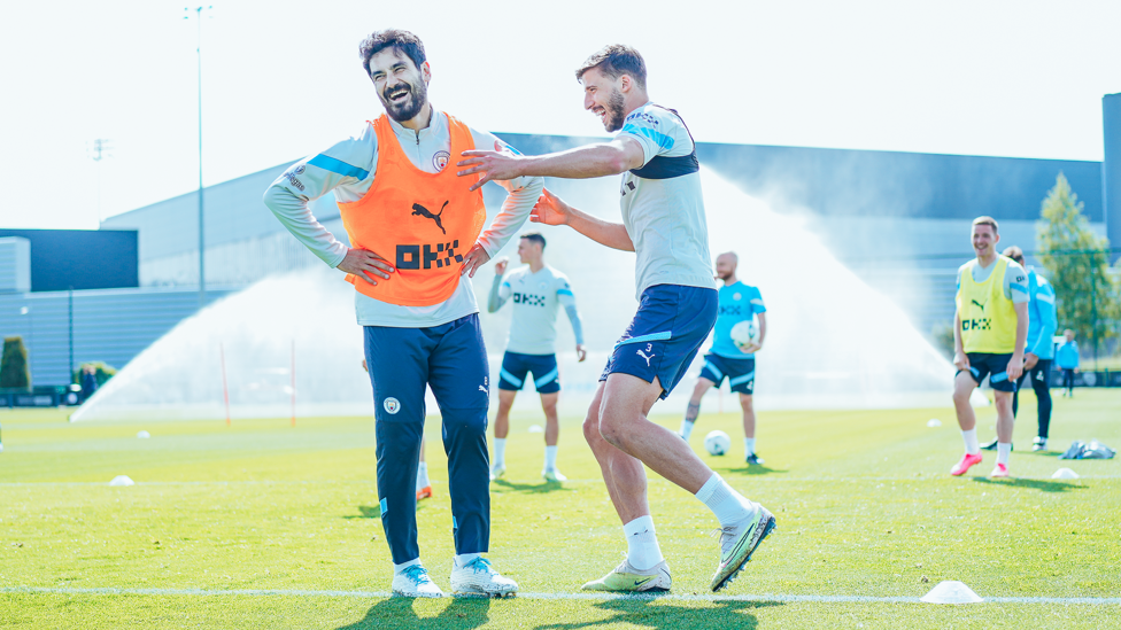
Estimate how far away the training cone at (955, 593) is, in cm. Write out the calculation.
Edge pixels: (920, 598), (983, 598)
True size ≈ 22.1 cm
Size in the image = 983 − 920 = 63 px
Focal length ≈ 1000 px
Distance from the camera = focal length × true size / size in the image = 1000 × 22.1 / 63 = 350.8 cm
